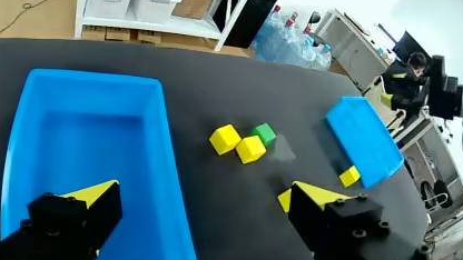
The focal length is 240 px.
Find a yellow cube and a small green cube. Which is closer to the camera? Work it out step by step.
Yellow cube: pixel (224, 139), depth ≈ 33.3 cm
Small green cube: pixel (264, 130), depth ≈ 37.7 cm
Compare the depths: 33.3 < 37.7
Closer to the camera: yellow cube
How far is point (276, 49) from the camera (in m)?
1.858
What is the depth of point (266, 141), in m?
0.365
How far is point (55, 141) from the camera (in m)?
0.250
